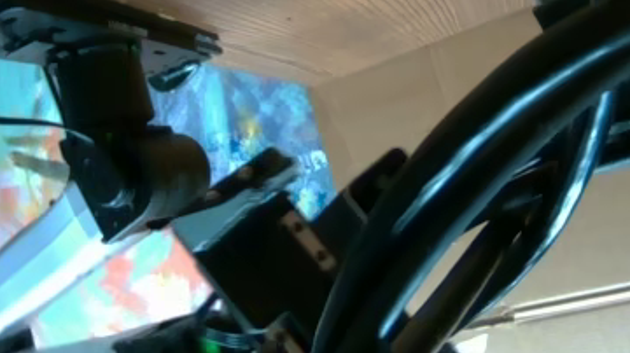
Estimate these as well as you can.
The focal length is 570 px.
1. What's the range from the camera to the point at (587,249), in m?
0.827 m, roughly.
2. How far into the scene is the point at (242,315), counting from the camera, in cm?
That's 28.0 cm.
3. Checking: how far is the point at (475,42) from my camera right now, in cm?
About 87.7 cm from the camera.
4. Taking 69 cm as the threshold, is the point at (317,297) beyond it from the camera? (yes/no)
No.
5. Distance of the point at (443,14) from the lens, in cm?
It's roughly 73.8 cm from the lens.
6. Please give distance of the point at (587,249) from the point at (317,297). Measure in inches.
The distance is about 26.3 in.
